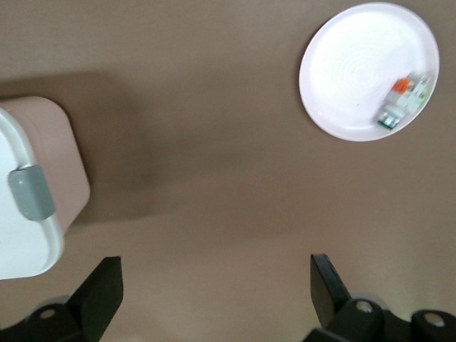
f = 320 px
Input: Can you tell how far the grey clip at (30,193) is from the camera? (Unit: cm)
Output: Approximately 35.9cm
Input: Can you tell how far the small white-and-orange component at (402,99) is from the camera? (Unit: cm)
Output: Approximately 42.2cm
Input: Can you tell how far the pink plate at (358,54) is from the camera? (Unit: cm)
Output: Approximately 43.8cm
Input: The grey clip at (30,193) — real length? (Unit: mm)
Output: Approximately 67mm
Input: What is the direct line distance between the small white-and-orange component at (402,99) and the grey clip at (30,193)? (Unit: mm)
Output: Approximately 472mm
